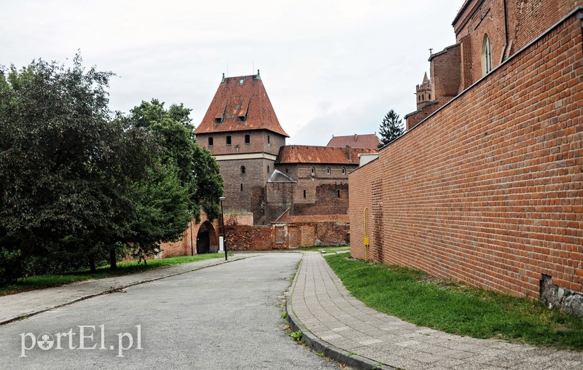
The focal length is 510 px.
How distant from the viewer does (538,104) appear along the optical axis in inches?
249

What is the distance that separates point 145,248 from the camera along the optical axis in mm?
23078

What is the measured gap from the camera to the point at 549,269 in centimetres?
614

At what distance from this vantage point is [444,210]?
34.1ft

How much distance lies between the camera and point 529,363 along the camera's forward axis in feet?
14.6

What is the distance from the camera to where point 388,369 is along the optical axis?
4.78 m

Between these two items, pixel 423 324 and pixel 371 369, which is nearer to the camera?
pixel 371 369

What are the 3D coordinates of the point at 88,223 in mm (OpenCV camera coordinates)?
(-6440, 1214, 16281)

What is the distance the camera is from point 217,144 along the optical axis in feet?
237

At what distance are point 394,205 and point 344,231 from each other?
41025mm

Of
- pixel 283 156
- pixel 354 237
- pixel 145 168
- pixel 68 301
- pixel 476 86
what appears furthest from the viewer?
pixel 283 156

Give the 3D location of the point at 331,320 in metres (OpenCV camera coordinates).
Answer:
(0.59, 2.03, 7.67)

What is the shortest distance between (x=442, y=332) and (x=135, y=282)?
43.2ft

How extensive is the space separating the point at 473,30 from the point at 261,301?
15616mm

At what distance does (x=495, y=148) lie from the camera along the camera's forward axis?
7699 millimetres

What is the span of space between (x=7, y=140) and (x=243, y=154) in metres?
56.7

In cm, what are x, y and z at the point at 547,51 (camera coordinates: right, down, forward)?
(304, -159, 609)

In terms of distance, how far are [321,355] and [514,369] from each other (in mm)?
2370

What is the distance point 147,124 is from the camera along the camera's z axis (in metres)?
44.0

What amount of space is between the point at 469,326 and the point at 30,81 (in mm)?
15035

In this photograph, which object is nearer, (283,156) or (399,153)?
(399,153)

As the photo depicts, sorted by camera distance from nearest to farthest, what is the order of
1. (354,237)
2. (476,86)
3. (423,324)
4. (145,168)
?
(423,324), (476,86), (145,168), (354,237)

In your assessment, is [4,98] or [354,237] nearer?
[4,98]
